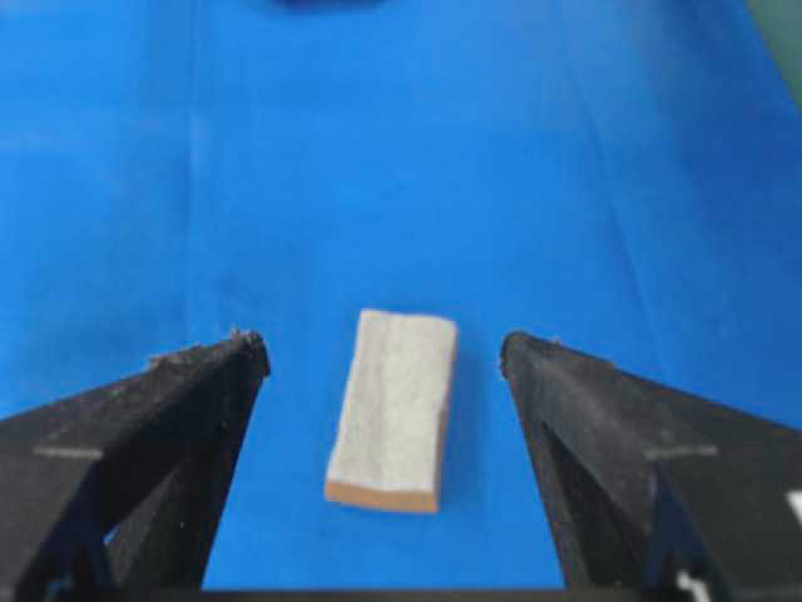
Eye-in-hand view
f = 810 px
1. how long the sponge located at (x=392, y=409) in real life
around 110 mm
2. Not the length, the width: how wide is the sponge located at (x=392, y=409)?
My estimate is 55 mm.
